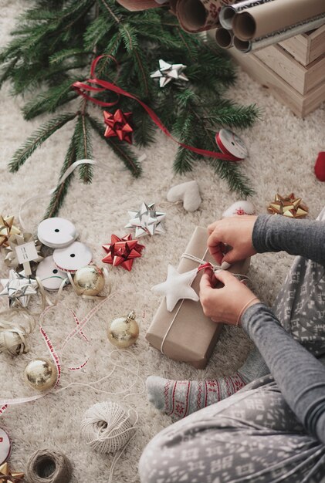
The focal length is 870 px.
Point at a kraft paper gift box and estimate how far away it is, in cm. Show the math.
Pixel: (189, 315)
Opposite edges: (177, 359), (204, 228)
Apparent size = √((204 - 177)² + (359 - 228)²) = 134 px
Real size ≈ 25.5 cm
Depth = focal length × real size / apparent size = 870 × 25.5 / 134 = 165.6 cm
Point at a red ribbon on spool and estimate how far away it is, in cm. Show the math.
Pixel: (151, 113)
Opposite edges: (77, 81), (238, 160)
Apparent size = √((238 - 77)² + (160 - 81)²) = 179 px
Real size ≈ 38.4 cm
Depth = focal length × real size / apparent size = 870 × 38.4 / 179 = 186.6 cm
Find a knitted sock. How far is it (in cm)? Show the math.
Pixel: (201, 390)
Opposite edges: (152, 403), (268, 369)
Apparent size = √((268 - 152)² + (403 - 369)²) = 121 px
Real size ≈ 22.8 cm
Depth = focal length × real size / apparent size = 870 × 22.8 / 121 = 163.9 cm
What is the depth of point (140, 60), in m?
1.85
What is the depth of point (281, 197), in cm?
182.7
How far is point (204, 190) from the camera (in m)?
1.87
